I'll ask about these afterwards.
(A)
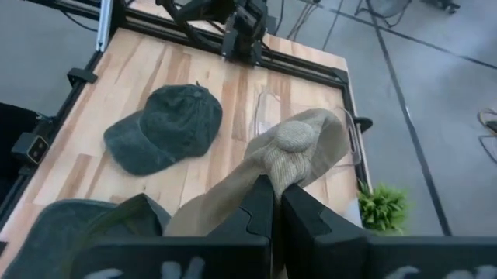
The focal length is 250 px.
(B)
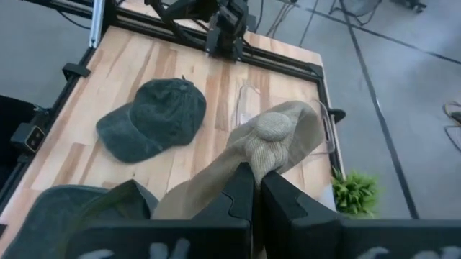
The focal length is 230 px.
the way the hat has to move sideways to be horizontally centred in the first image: right.
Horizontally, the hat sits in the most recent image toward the left.
